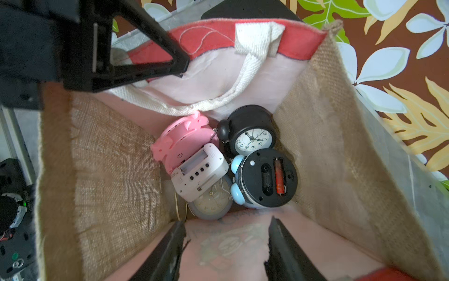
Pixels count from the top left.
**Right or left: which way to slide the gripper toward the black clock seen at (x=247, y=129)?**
right

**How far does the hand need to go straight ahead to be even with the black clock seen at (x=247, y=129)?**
17.2 centimetres

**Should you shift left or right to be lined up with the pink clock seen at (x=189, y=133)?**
left

